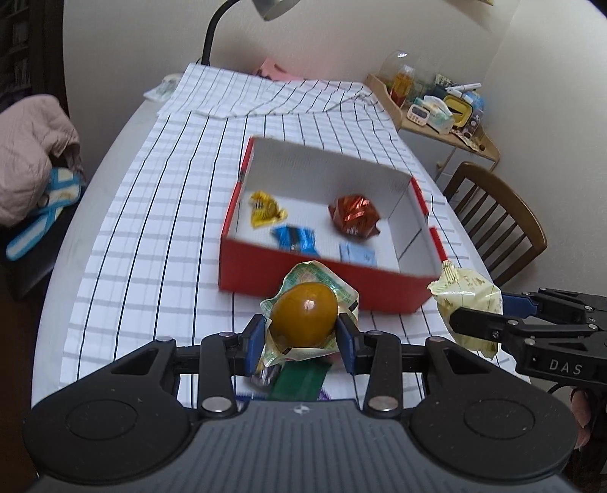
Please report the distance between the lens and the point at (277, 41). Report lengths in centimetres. 84.0 cm
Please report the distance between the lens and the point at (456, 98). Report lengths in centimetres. 94.9 cm
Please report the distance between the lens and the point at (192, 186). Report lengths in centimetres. 46.1 cm
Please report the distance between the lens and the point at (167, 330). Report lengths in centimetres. 30.2 cm
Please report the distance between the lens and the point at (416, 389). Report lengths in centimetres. 33.0 cm
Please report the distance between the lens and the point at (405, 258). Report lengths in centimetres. 44.6 cm
